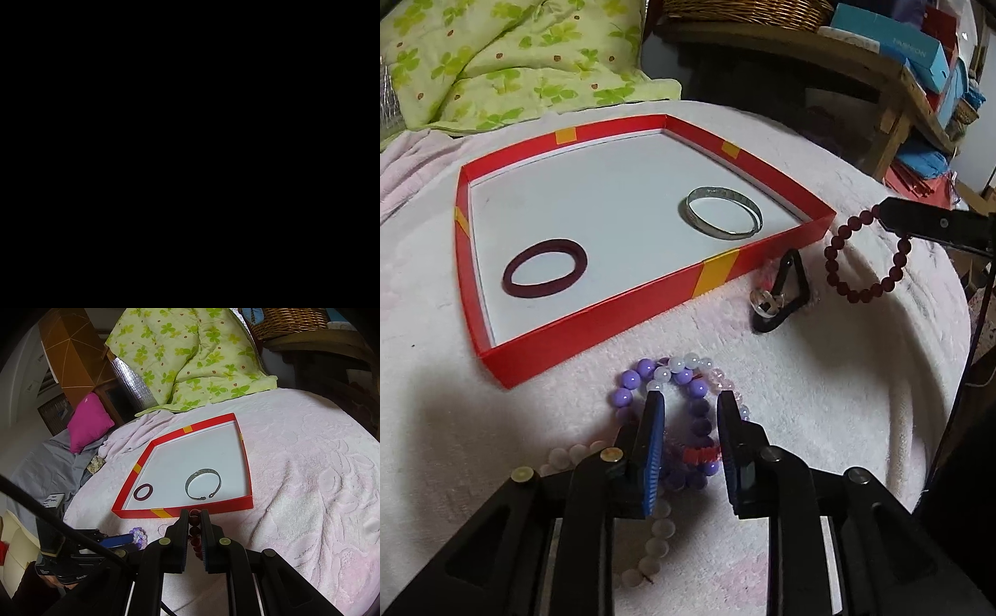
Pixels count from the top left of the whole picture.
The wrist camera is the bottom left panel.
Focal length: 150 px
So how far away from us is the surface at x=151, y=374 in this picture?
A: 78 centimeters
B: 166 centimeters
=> A
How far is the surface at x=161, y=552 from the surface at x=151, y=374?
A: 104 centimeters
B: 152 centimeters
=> A
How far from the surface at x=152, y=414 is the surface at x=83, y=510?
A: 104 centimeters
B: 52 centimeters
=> B
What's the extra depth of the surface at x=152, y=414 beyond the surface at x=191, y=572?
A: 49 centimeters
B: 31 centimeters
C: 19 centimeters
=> A
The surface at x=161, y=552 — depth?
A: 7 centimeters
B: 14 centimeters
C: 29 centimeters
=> A
